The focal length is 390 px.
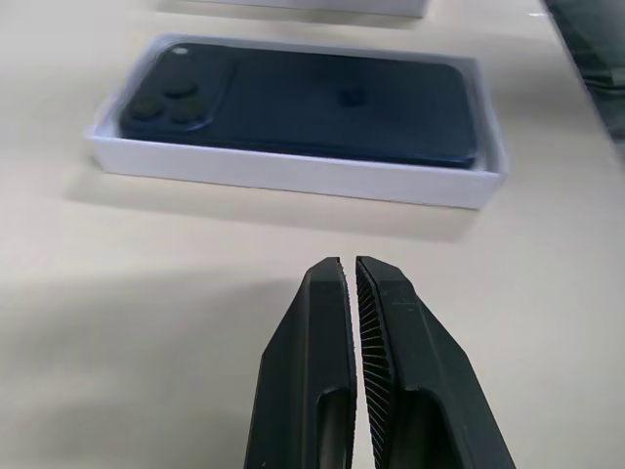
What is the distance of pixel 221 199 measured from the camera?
152 millimetres

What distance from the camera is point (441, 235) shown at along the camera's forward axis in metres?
0.146

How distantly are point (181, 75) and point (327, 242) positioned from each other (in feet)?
0.318

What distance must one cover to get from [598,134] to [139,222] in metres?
0.216

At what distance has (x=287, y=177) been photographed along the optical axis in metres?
0.150

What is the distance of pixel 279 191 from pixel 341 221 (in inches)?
1.12

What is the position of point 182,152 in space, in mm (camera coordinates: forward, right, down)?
(145, -49, -32)

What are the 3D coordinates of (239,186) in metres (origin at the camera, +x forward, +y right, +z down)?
(0.156, -0.029, -0.020)

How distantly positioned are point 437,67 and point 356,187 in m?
0.078

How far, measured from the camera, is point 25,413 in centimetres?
10.4

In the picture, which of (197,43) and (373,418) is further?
(197,43)

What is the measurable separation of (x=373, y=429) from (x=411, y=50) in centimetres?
21.9

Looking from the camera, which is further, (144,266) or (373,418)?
(144,266)

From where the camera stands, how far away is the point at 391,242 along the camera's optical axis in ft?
0.469

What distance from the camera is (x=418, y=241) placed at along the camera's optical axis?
0.472ft

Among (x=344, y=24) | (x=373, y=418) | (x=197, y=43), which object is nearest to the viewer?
(x=373, y=418)

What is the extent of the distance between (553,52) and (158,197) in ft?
0.799

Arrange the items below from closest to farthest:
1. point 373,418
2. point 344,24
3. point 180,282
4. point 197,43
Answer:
point 373,418, point 180,282, point 197,43, point 344,24

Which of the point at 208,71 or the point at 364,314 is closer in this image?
the point at 364,314

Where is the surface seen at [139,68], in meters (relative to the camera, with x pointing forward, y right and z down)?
(0.170, -0.077, -0.075)

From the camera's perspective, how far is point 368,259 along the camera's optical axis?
9.6cm

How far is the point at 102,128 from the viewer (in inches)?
5.99

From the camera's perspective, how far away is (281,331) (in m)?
0.072
